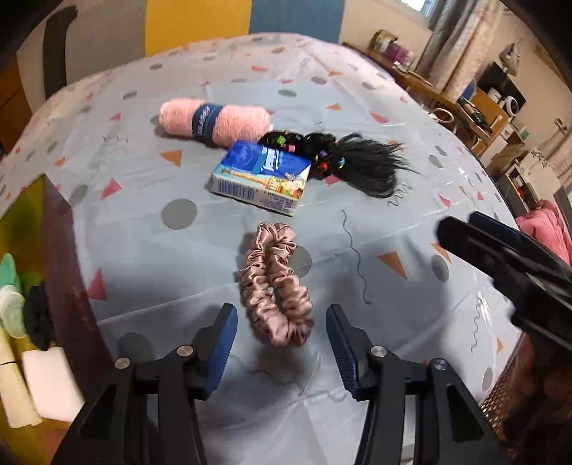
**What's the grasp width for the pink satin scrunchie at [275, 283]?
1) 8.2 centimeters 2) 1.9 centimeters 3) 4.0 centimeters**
3

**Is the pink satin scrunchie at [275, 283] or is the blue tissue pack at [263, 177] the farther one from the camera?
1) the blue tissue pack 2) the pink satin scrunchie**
1

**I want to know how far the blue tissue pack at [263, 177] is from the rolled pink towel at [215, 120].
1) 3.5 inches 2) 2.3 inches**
1

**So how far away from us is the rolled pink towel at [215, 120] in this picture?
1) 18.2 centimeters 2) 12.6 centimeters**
1

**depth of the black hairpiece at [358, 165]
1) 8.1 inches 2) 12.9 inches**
1

